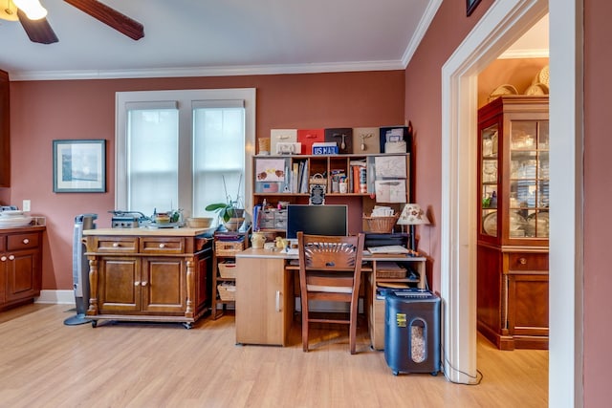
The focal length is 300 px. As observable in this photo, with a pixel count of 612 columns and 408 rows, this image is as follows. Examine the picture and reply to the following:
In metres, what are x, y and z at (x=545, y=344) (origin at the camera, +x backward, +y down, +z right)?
(-2.45, 1.14, 1.94)

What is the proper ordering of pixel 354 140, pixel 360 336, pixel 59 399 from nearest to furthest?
pixel 59 399, pixel 360 336, pixel 354 140

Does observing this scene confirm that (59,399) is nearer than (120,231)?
Yes

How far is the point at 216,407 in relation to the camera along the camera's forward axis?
172cm

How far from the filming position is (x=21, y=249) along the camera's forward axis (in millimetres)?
3283

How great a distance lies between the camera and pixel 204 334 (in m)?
2.70

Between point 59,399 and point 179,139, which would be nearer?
point 59,399

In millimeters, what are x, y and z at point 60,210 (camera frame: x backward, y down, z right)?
(-3523, 78, -2855)

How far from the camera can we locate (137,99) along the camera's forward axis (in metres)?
3.44

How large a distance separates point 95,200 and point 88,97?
1.19 m

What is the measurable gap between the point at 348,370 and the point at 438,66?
2.28 meters

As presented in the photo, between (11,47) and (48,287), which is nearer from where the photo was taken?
(11,47)

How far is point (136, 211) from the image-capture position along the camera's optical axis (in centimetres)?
343

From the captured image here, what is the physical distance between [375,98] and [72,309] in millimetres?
4035

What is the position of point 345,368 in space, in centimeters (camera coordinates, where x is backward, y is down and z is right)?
(-215, 117, 28)

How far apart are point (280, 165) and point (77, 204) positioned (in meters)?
2.48

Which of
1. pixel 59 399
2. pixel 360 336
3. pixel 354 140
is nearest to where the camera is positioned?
pixel 59 399

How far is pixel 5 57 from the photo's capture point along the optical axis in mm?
3184

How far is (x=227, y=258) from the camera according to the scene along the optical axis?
312 cm

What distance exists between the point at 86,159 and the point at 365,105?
10.6 feet

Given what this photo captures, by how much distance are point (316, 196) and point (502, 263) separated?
1.69 meters

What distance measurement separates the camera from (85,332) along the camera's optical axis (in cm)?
273

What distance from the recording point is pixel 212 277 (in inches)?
122
